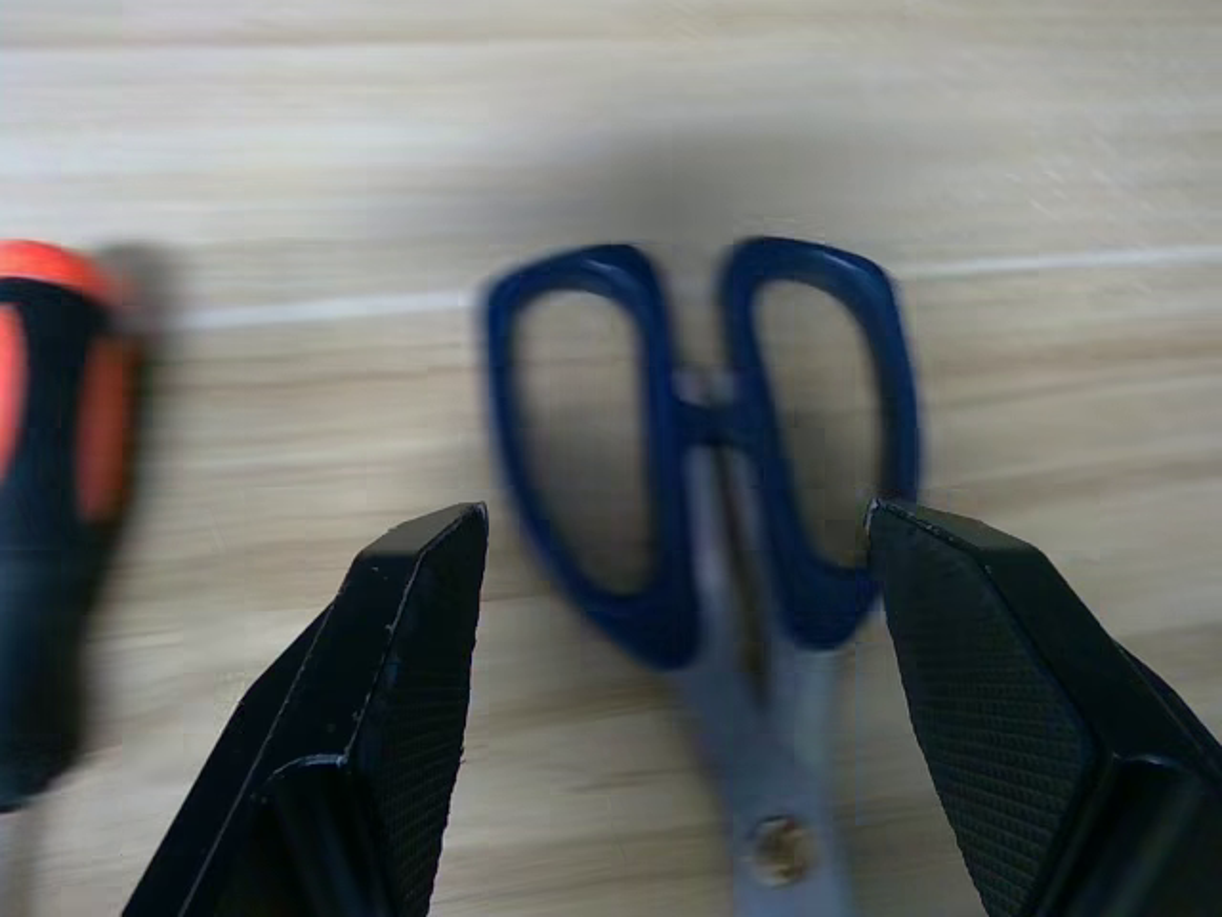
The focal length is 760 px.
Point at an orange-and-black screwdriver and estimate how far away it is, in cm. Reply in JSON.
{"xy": [48, 535], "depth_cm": 12.1}
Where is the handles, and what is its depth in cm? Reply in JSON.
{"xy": [695, 449], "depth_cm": 14.5}
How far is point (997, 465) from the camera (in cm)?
15.9
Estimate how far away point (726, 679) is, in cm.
12.9
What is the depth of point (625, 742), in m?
0.130
